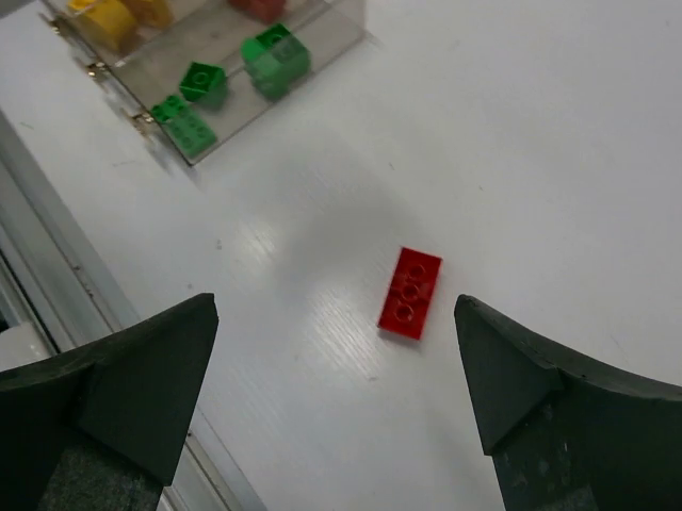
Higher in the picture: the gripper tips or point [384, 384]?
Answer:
the gripper tips
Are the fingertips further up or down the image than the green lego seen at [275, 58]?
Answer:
down
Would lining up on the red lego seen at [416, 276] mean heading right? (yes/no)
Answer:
yes
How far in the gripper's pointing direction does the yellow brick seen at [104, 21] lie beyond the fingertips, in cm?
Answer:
34 cm
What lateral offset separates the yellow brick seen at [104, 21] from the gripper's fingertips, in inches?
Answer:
9 in left
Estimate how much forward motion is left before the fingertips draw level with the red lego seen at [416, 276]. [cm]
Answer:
10 cm
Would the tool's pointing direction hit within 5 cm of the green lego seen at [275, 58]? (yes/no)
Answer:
no
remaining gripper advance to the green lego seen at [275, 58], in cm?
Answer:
27 cm
